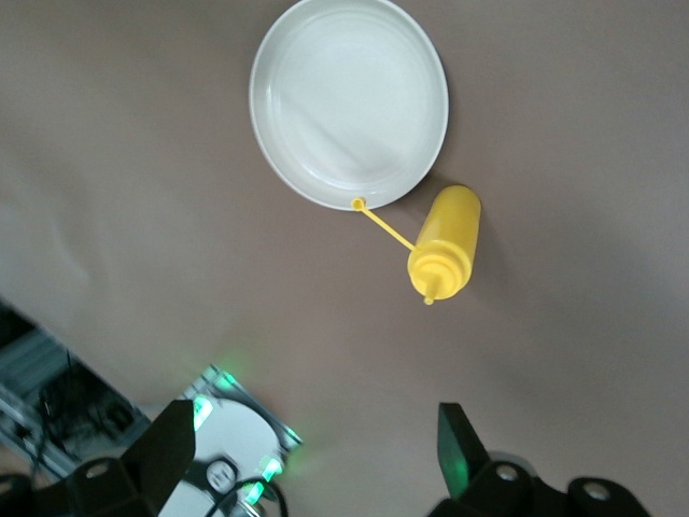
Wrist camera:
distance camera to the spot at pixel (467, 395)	52.9 cm.
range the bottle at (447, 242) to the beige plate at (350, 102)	19.1 cm.
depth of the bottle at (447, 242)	30.7 cm.
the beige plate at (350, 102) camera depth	41.2 cm.
